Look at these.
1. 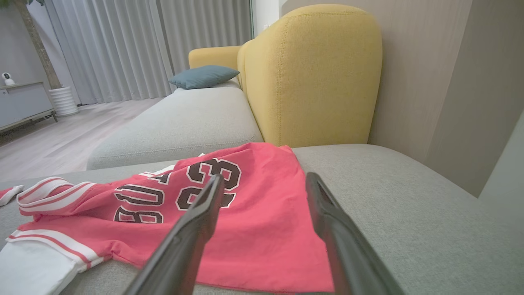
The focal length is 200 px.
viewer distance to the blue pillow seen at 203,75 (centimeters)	159
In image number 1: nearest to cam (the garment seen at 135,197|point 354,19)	garment seen at 135,197
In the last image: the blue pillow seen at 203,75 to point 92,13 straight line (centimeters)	283
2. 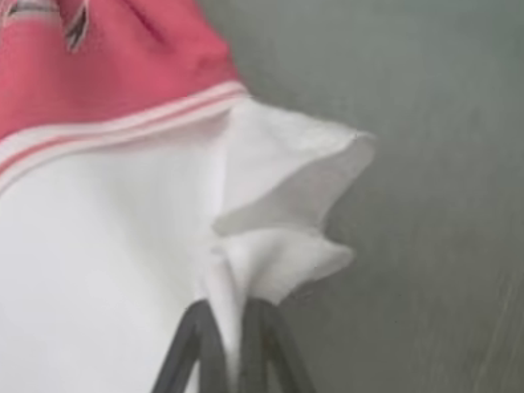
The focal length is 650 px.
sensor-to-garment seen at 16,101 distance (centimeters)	21
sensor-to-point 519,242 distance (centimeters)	23
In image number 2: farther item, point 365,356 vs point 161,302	point 365,356
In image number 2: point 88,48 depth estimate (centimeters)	24
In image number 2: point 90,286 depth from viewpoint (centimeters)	14
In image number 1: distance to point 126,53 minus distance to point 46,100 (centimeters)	82
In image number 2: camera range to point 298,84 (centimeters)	27
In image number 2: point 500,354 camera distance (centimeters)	20
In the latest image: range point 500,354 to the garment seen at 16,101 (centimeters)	17
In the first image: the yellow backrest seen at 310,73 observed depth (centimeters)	50
